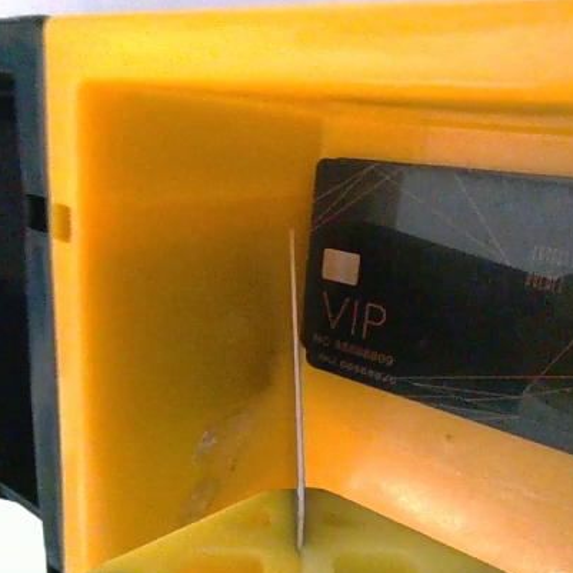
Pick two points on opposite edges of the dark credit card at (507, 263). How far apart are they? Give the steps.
Actual size ≈ 5.9 cm
Edge pixels: (490, 424), (517, 174)
Size in pixels = sqrt((517 - 490)^2 + (424 - 174)^2) = 251 px
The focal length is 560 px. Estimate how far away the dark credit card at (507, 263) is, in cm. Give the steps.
Distance from the camera = focal length * actual size / size in pixels = 560 * 5.9 / 251 = 13.2 cm
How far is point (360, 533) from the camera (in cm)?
7.4
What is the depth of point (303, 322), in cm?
16.2
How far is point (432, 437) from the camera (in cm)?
15.0
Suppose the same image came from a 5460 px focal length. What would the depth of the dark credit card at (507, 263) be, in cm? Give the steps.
Distance from the camera = focal length * actual size / size in pixels = 5460 * 5.9 / 251 = 128.3 cm
